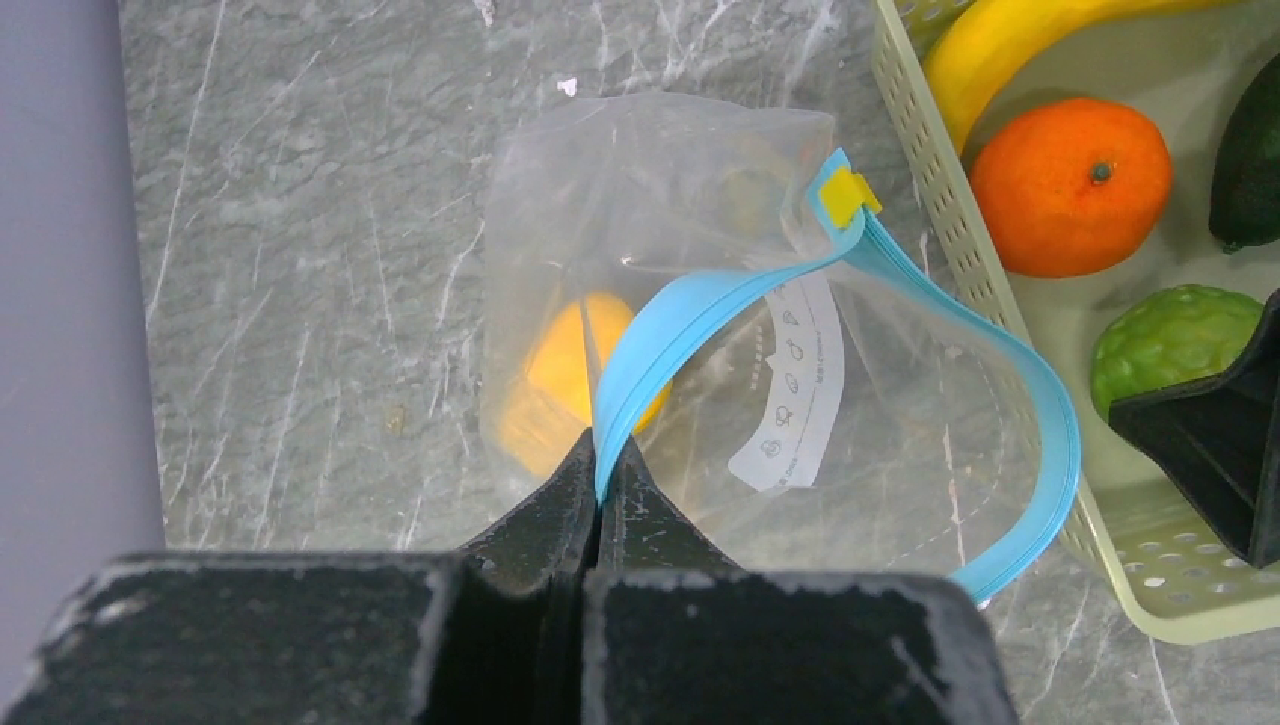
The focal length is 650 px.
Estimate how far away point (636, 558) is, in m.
0.078
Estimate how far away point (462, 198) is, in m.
0.393
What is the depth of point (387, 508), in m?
0.404
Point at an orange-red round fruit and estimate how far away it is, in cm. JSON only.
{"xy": [1073, 169], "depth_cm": 25.5}
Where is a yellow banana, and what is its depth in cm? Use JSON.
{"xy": [1001, 30], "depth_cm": 26.7}
